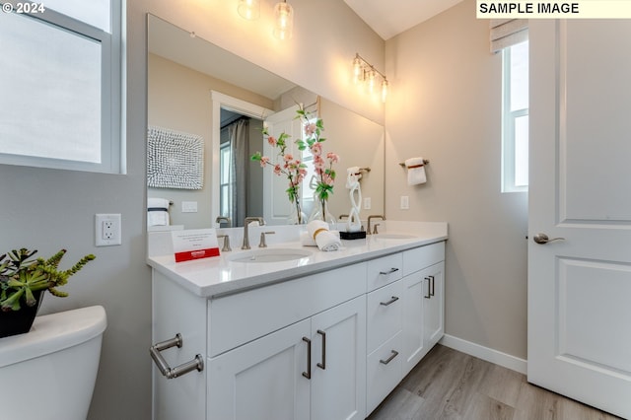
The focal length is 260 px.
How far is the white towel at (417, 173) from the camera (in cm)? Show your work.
Edge pixels: (416, 157), (415, 185)
Real size ≈ 22.7 cm
Size in pixels = √((416 - 415)² + (185 - 157)²) = 28 px
Depth = focal length × real size / size in pixels = 260 × 22.7 / 28 = 210.8 cm
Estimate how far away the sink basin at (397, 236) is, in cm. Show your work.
Edge pixels: (374, 236), (415, 236)
Real size ≈ 32.9 cm
Size in pixels = 415 - 374 = 41 px
Depth = focal length × real size / size in pixels = 260 × 32.9 / 41 = 208.6 cm
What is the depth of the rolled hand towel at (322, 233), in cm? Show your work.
Edge pixels: (313, 220), (335, 250)
Real size ≈ 18.4 cm
Size in pixels = √((335 - 313)² + (250 - 220)²) = 37 px
Depth = focal length × real size / size in pixels = 260 × 18.4 / 37 = 129.3 cm
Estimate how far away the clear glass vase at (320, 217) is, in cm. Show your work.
Edge pixels: (316, 196), (336, 230)
Real size ≈ 26.8 cm
Size in pixels = √((336 - 316)² + (230 - 196)²) = 39 px
Depth = focal length × real size / size in pixels = 260 × 26.8 / 39 = 178.7 cm
